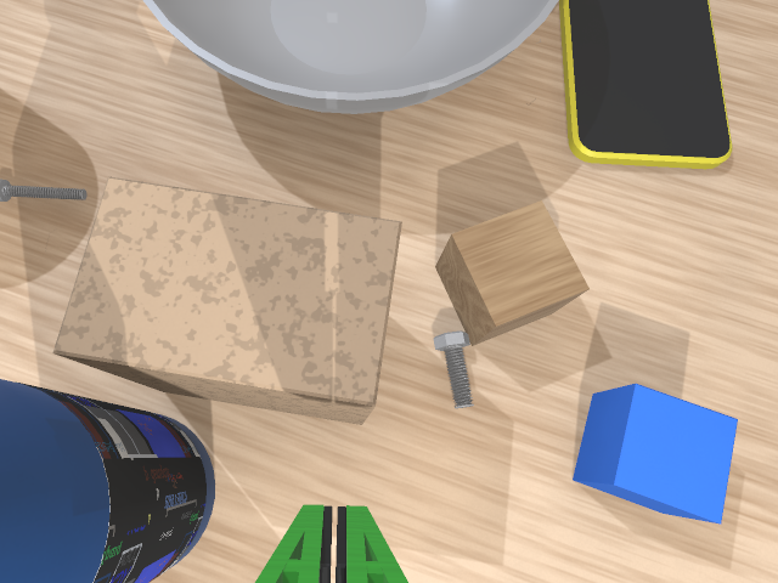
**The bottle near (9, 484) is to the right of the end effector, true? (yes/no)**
no

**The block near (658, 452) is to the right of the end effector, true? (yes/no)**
yes

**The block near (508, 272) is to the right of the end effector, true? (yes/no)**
yes

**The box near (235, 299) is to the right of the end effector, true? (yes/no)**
no

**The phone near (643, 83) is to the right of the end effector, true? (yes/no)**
yes

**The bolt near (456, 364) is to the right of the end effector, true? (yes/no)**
yes

